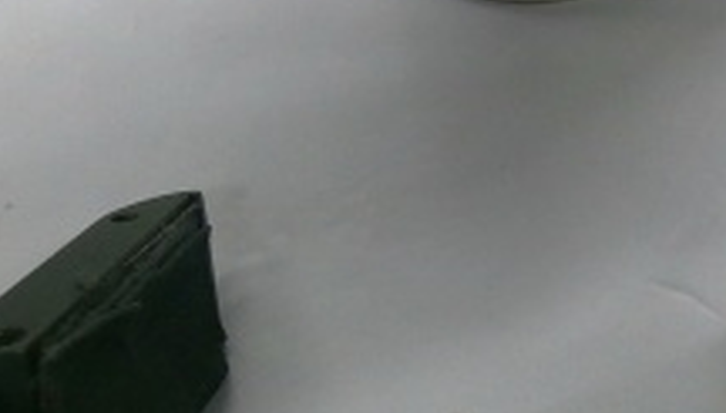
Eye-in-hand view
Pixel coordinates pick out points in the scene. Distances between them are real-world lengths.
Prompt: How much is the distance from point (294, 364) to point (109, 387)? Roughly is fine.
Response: 0.03 metres

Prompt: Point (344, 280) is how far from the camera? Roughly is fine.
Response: 0.11 metres

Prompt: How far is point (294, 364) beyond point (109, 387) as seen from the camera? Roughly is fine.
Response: 0.03 metres

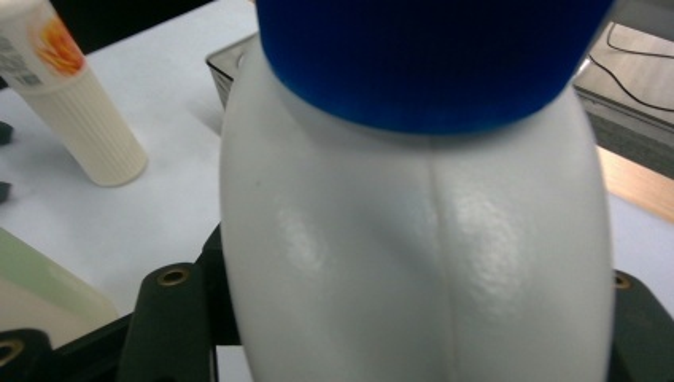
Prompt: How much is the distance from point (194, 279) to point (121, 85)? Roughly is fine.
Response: 0.45 metres

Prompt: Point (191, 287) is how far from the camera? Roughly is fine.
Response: 0.07 metres

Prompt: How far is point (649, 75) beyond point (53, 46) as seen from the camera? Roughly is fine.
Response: 1.29 metres

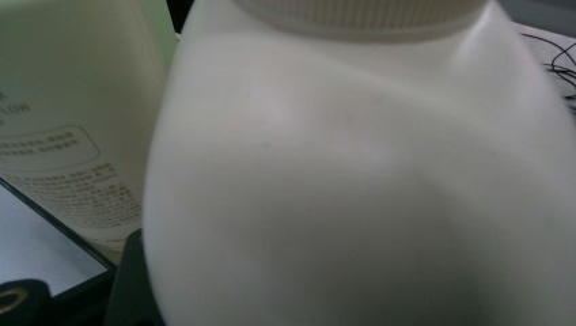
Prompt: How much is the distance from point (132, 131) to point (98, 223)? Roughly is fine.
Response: 0.05 metres

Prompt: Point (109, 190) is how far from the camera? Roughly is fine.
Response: 0.11 metres

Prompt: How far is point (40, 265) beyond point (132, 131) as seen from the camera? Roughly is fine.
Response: 0.11 metres

